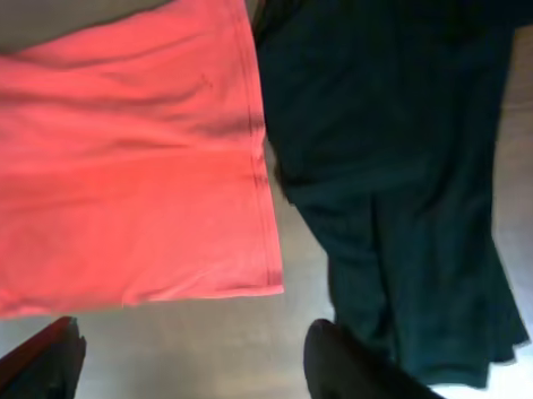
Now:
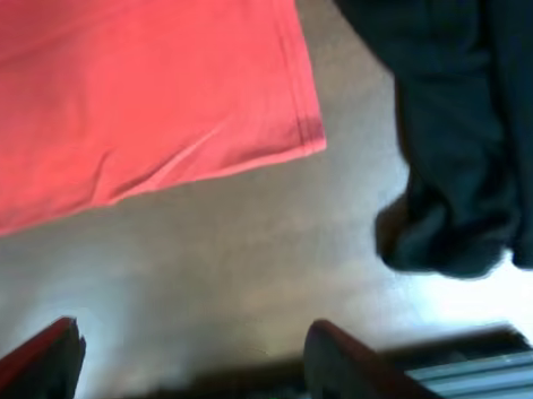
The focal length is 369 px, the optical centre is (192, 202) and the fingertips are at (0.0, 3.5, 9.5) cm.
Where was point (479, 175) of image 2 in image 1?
[374, 323]
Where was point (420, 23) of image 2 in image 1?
[341, 229]
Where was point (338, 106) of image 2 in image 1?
[294, 265]
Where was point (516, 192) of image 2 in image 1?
[394, 338]
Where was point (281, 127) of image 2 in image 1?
[256, 272]
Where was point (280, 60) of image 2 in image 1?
[260, 232]
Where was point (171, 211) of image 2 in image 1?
[175, 317]
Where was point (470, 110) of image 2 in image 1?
[368, 284]
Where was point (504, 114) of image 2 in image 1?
[386, 290]
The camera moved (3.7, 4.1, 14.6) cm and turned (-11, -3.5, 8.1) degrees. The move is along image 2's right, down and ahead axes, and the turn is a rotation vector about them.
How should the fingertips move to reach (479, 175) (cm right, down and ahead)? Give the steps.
Same point in image 1: (374, 323)
Lens distortion: small
Without the rotation = (374, 323) rotated by (11, 3.5, -8.1) degrees = (406, 223)
Shift in x = 406 − 479 = -73 px
Pixels from centre = 406 − 192 = 214 px
Depth = (focal length × move right − pixels from centre × move ahead) ÷ shift = (369 × 3.7 − 214 × 14.6) ÷ (-73) = (1365.3 − 3124.4) ÷ (-73) = -1759.1 ÷ (-73) = 24.1 cm
Right of the camera ≈ 19.0 cm
Down from the camera ≈ -1.8 cm
From the fingertips = (right, down, depth) − fingertips = (19.0, -1.8, 24.1) − (0.0, 3.5, 9.5) = (19.0, -5.3, 14.6) cm
Between the fingers? no
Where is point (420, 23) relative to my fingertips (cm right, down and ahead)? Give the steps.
Same point in image 1: (341, 229)
Lens distortion: small
Without the rotation = (341, 229) rotated by (11, 3.5, -8.1) degrees = (367, 134)
Shift in y = 134 − 23 = 111 px
Pixels from centre = 134 − 202 = -68 px
Depth = (focal length × move down − pixels from centre × move ahead) ÷ shift = (369 × 4.1 − (-68) × 14.6) ÷ 111 = (1512.9 − (-992.8)) ÷ 111 = 2505.7 ÷ 111 = 22.6 cm
Right of the camera ≈ 14.2 cm
Down from the camera ≈ -11.1 cm
From the fingertips = (right, down, depth) − fingertips = (14.2, -11.1, 22.6) − (0.0, 3.5, 9.5) = (14.2, -14.6, 13.1) cm
Between the fingers? no
